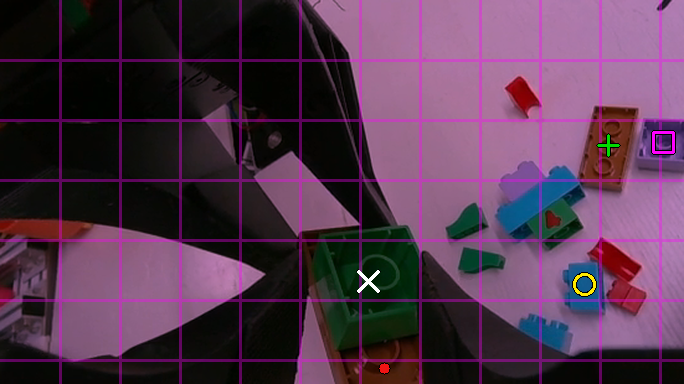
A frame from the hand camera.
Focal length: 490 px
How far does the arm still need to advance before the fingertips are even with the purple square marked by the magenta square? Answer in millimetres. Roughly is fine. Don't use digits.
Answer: one hundred seventy-nine millimetres
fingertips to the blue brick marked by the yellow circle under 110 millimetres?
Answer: no
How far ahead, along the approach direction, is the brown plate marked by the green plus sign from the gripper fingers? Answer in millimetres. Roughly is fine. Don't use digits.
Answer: one hundred ninety-one millimetres
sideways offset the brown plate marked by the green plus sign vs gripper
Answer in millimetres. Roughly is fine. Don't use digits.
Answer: one hundred seventy-nine millimetres right
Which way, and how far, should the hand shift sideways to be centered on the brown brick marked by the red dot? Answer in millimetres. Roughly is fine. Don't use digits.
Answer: seven millimetres right
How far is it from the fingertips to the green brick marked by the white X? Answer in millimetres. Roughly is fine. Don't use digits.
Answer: eleven millimetres
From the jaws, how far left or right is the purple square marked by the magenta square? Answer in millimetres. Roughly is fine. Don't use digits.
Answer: two hundred eleven millimetres right
